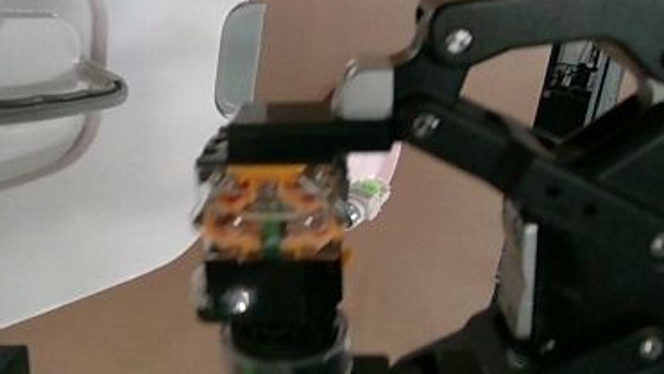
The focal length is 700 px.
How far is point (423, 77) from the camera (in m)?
0.17
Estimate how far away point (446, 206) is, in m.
1.08
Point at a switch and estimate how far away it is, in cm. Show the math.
Pixel: (276, 226)
Opposite edges: (199, 213), (344, 209)
Size in the image = √((344 − 199)² + (213 − 209)²) = 145 px
Actual size ≈ 3.6 cm
Depth = focal length × actual size / size in the image = 700 × 3.6 / 145 = 17.4 cm
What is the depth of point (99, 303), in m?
0.56
